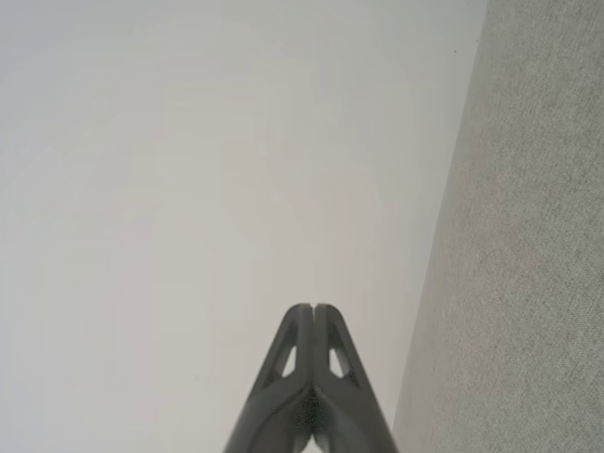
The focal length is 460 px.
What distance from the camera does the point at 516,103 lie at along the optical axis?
0.253 m

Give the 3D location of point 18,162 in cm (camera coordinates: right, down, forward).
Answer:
(-31.0, -6.9, 50.0)

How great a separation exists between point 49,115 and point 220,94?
0.181 m

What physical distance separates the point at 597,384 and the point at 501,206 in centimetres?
11.4

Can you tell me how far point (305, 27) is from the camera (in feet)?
1.551

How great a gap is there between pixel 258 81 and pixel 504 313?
349 millimetres

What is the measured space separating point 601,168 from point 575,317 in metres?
0.065

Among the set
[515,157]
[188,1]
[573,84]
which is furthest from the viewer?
[188,1]

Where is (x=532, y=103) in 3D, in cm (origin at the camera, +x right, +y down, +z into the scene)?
(12.0, -6.4, 23.6)

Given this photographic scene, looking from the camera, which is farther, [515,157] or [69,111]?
[69,111]

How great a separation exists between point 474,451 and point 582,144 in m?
0.212

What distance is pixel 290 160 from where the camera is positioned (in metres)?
0.525

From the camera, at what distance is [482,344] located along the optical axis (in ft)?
0.940

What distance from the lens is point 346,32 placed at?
1.569 feet

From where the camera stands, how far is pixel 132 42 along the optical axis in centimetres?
46.9

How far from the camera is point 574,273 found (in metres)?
0.196

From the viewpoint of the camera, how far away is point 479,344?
0.292 meters

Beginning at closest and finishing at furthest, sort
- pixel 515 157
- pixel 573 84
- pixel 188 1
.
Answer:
pixel 573 84 < pixel 515 157 < pixel 188 1

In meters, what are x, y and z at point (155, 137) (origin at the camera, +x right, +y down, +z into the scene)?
(-0.161, -0.097, 0.506)

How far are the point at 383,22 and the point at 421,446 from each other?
0.421 m

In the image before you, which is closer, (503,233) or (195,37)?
(503,233)

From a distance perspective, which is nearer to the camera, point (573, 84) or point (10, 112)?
point (573, 84)

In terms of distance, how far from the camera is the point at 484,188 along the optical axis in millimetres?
291
